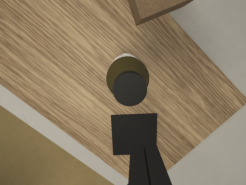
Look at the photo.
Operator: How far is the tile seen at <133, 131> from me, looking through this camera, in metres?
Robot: 0.329 metres
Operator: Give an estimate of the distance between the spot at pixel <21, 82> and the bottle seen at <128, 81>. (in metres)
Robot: 0.247 metres
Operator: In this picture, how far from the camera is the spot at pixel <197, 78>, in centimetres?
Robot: 30.3 centimetres
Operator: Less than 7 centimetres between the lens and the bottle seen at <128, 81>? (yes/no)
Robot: no
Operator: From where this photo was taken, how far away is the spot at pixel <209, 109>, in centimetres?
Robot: 32.0 centimetres
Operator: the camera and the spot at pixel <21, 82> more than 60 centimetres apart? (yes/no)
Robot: no
